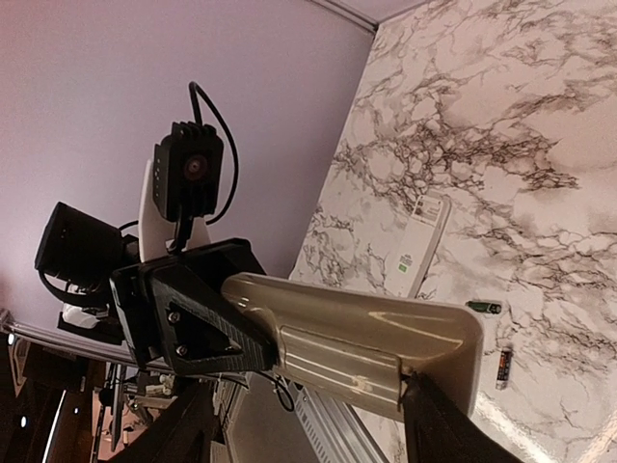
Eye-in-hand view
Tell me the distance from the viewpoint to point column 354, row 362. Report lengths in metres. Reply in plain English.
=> 0.109 metres or so.
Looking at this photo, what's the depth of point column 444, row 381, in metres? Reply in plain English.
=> It's roughly 0.089 metres from the lens.
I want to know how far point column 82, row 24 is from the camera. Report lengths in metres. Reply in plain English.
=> I'd say 0.536 metres.
